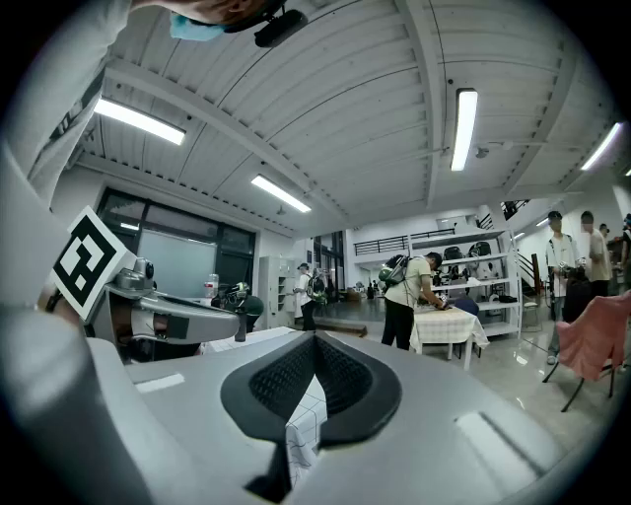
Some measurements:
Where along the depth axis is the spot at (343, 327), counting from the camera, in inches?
Around 124.3in.
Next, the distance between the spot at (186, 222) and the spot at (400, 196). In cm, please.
Around 462.4cm.
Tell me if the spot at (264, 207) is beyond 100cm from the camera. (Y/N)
Y.
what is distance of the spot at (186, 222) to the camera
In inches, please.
Around 100.6in.
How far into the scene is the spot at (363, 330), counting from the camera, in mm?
Around 2985mm.
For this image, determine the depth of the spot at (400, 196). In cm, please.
Around 285.3cm.
